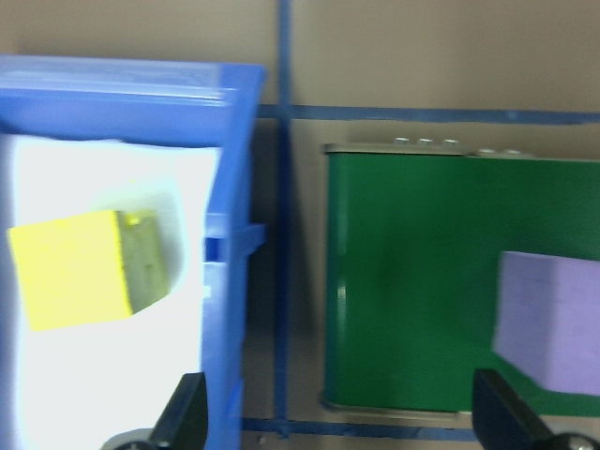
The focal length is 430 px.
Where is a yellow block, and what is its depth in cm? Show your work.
Position in the image: (90, 267)
Endpoints: (79, 215), (100, 321)
Size in the image = sqrt((100 - 79)^2 + (321 - 215)^2) = 108 px
Actual size: about 6.0 cm
Depth = focal length * actual size / size in the image = 430 * 6.0 / 108 = 23.9 cm
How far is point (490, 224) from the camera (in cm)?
25.4
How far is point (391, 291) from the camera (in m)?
0.26
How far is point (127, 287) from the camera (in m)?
0.24
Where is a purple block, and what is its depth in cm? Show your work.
Position in the image: (548, 307)
Endpoints: (545, 387), (557, 256)
Size in the image = sqrt((557 - 545)^2 + (387 - 256)^2) = 132 px
Actual size: about 7.0 cm
Depth = focal length * actual size / size in the image = 430 * 7.0 / 132 = 22.8 cm
